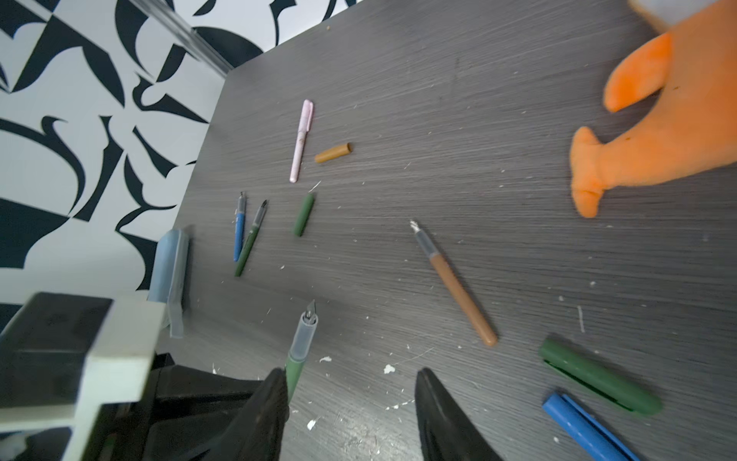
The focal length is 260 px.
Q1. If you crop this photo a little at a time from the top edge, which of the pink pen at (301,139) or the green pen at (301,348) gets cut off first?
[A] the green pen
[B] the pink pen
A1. B

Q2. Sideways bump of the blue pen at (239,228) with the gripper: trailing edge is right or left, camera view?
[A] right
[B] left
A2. A

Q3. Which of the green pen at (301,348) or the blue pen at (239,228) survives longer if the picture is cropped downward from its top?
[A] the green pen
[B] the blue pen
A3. A

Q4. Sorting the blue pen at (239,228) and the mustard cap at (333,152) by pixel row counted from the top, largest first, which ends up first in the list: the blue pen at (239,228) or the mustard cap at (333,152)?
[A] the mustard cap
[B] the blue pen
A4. B

